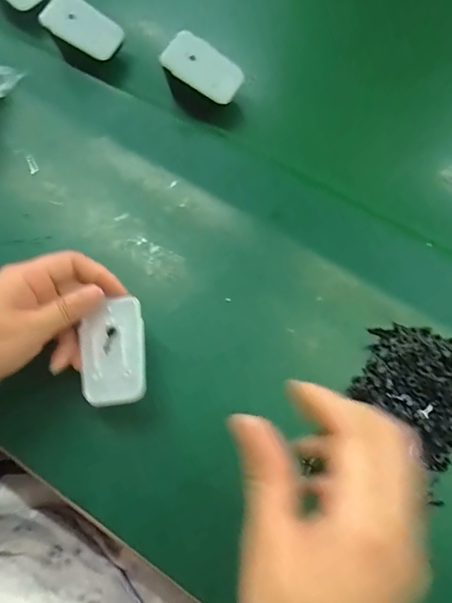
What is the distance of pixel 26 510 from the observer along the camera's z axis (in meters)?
0.361

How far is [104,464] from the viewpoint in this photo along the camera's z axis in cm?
36.0

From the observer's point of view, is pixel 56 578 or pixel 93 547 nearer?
pixel 56 578

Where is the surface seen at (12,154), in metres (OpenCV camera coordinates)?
(-0.186, -0.128, 0.360)

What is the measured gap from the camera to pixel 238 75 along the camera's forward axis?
350 millimetres

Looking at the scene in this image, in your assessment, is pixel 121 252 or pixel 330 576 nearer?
pixel 330 576

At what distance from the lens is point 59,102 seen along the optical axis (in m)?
0.379

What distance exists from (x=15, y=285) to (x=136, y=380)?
0.095m

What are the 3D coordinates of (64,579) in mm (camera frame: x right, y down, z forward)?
(-119, 205, 304)

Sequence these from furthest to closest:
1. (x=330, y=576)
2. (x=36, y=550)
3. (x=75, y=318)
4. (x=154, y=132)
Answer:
(x=154, y=132), (x=36, y=550), (x=75, y=318), (x=330, y=576)

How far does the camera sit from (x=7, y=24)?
38.8 centimetres

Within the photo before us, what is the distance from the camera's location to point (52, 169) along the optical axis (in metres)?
0.363

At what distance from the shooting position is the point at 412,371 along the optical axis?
288 mm

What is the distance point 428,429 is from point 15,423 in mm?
302

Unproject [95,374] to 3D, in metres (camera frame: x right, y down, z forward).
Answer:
(-0.087, 0.048, 0.275)

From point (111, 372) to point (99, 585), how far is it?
0.561 feet

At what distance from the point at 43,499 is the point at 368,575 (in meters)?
0.320

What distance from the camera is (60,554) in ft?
1.063

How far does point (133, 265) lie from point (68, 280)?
57 millimetres

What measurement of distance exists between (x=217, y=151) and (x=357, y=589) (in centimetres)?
32.0

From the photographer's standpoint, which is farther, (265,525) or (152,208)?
(152,208)

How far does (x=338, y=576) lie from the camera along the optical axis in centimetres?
15.6

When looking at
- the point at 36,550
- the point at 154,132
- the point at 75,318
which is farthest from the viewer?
the point at 154,132
